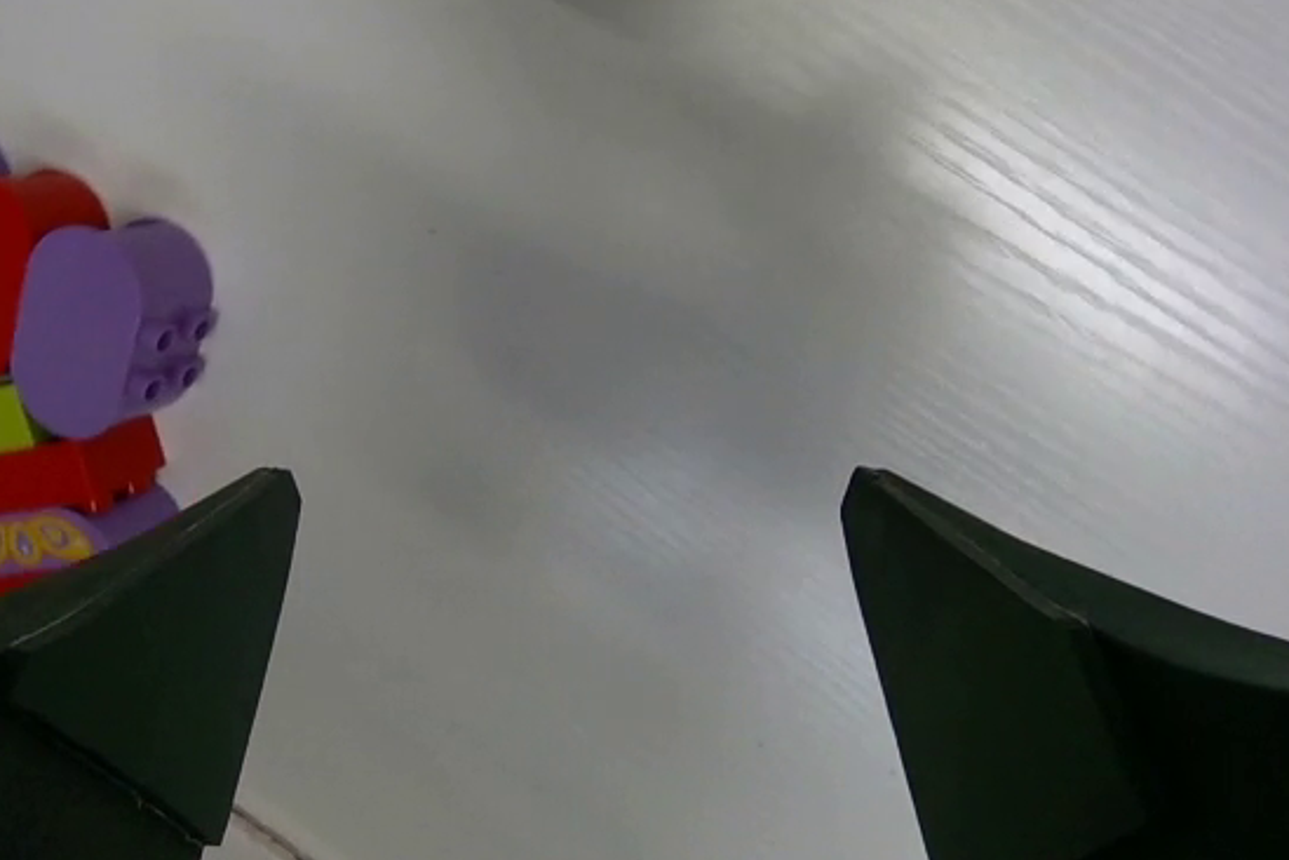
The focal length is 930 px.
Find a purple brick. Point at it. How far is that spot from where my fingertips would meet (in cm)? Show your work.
Where the fingertips would meet: at (567, 489), depth ≈ 14.9 cm
Purple brick: at (116, 306), depth ≈ 25.2 cm
Forward = object depth − fingertip depth = 25.2 − 14.9 = 10.3 cm
Right of the fingertips ≈ -12.6 cm
Down from the fingertips ≈ -3.5 cm
Straight-line distance = √(forward² + right² + down²) = √(10.3² + (-12.6)² + (-3.5)²) = 16.6 cm
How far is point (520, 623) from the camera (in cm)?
27.6
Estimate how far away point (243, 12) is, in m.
0.256
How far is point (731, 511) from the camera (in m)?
0.251
